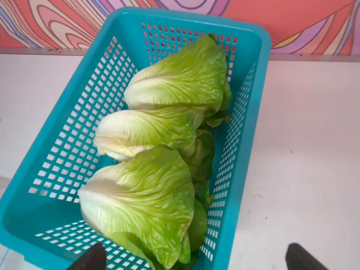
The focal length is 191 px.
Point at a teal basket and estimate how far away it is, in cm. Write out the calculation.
Position in the image: (16, 225)
Endpoints: (37, 135), (245, 178)
Apparent size = √((245 - 37)² + (178 - 135)²) = 212 px
Actual size ≈ 26.8 cm
Distance from the camera = focal length × actual size / apparent size = 191 × 26.8 / 212 = 24.1 cm
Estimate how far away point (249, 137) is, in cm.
22.6
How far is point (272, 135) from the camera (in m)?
0.34
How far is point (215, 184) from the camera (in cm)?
29.5
